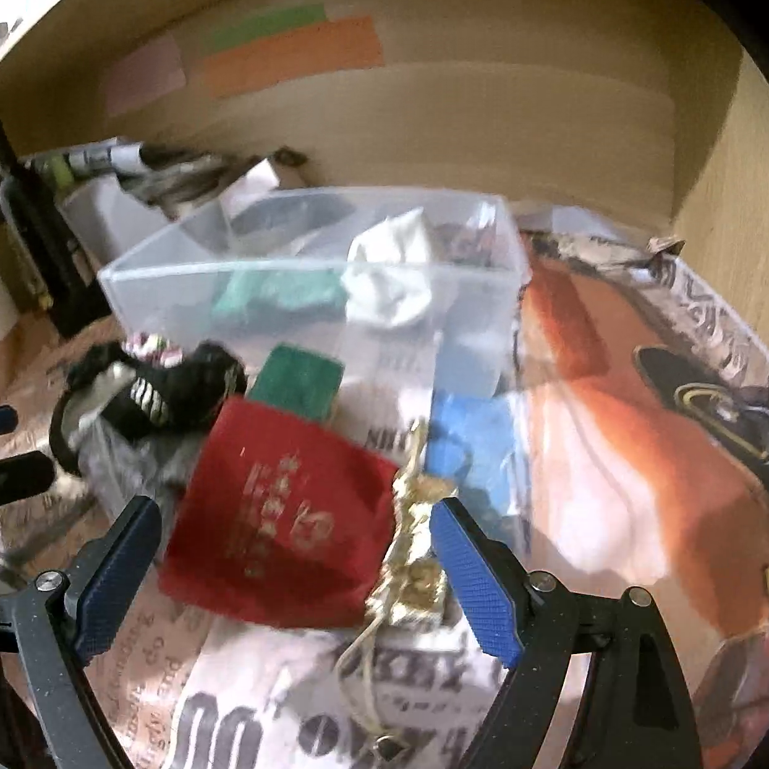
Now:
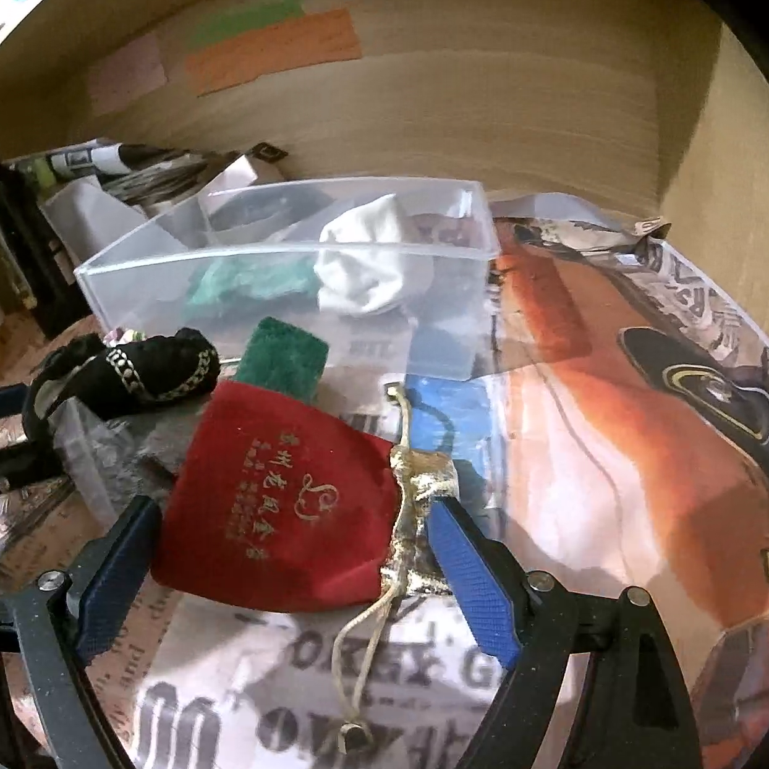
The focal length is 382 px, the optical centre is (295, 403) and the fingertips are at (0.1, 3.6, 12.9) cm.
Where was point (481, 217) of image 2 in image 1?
[509, 237]
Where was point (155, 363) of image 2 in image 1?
[180, 393]
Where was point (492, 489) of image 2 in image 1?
[517, 505]
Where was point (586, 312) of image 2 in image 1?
[602, 329]
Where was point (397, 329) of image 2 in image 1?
[423, 343]
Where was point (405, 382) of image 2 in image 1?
[432, 397]
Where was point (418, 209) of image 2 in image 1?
[441, 219]
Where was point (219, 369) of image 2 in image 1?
[246, 382]
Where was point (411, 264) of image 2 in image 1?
[438, 283]
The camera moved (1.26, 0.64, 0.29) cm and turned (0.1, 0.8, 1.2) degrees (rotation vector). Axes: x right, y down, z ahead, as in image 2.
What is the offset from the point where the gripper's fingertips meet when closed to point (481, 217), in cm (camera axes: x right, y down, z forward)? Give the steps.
Same point in image 1: (509, 237)
Lens distortion: noticeable, but triangulation still works here
Corrected for the turn = (509, 237) rotated by (-0.1, -0.8, -1.2) degrees = (498, 235)
Disparity in y = 235 - 217 = 18 px
Pixels from centre = 235 - 403 = -168 px
Depth = (focal length * move down - pixels from centre * move ahead) / disparity = (382 * 0.64 - (-168) * 0.29) / 18 = (244.48 - (-48.72)) / 18 = 293.2 / 18 = 16.3 cm
Right of the camera ≈ 9.7 cm
Down from the camera ≈ -9.6 cm
From the fingertips = (right, down, depth) - fingertips = (9.7, -9.6, 16.3) - (0.1, 3.6, 12.9) = (9.6, -13.2, 3.4) cm
Between the fingers? no
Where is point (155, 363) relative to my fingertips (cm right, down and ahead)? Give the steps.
Same point in image 1: (180, 393)
Lens distortion: too large to triangulate
Estimated depth ≈ 13.9 cm
Right of the camera ≈ -5.3 cm
Down from the camera ≈ -1.5 cm
From the fingertips = (right, down, depth) - fingertips = (-5.3, -1.5, 13.9) - (0.1, 3.6, 12.9) = (-5.4, -5.1, 1.0) cm
Between the fingers? no
